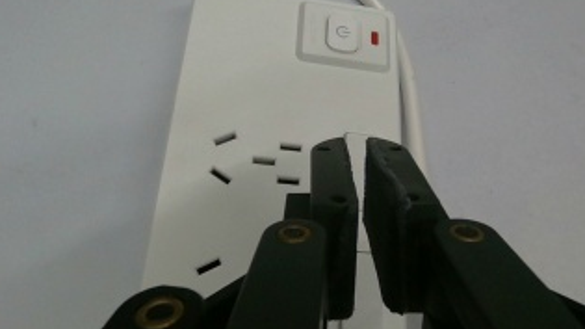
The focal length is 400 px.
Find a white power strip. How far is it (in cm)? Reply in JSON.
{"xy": [288, 84], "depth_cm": 15.4}
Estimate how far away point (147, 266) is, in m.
0.12
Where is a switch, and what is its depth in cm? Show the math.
Location: (340, 25)
Edge pixels: (327, 33), (357, 33)
Size in pixels = 357 - 327 = 30 px
Real size ~ 1.2 cm
Distance from the camera = focal length * real size / size in pixels = 400 * 1.2 / 30 = 16.0 cm
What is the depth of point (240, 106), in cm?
14.7
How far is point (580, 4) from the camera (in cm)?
23.7
